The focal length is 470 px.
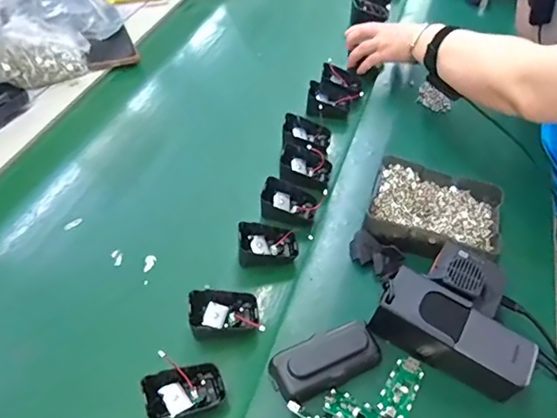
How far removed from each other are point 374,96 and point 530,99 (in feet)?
0.901

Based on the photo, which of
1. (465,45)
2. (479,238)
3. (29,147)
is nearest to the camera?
(479,238)

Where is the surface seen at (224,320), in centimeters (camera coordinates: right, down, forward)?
(-5.3, 11.4, 47.8)

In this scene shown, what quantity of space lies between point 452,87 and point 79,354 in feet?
2.247

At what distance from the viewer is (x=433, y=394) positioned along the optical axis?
17.14 inches

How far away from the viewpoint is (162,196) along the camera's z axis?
28.19 inches

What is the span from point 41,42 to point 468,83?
61.5 cm

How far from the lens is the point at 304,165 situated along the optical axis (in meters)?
0.630

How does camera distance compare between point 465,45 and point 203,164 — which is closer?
point 465,45

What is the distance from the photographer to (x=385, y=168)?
599 millimetres

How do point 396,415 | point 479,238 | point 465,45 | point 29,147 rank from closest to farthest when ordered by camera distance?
point 396,415 → point 479,238 → point 465,45 → point 29,147

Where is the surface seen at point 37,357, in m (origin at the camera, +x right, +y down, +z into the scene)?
(-0.347, 0.218, 0.714)

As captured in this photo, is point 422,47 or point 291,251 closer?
point 291,251

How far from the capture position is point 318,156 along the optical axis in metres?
0.631

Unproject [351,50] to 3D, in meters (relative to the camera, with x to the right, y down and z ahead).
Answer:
(0.124, -0.263, 0.792)

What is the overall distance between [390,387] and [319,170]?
30.3 centimetres

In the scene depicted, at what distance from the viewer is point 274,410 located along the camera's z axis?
1.394 ft

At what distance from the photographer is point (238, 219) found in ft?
2.438

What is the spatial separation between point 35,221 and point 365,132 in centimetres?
44.1

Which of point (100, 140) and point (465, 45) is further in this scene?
point (100, 140)

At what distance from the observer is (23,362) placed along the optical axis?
699 millimetres

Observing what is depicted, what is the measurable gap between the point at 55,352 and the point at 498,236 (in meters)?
0.649

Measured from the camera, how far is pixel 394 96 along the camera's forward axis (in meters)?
0.789
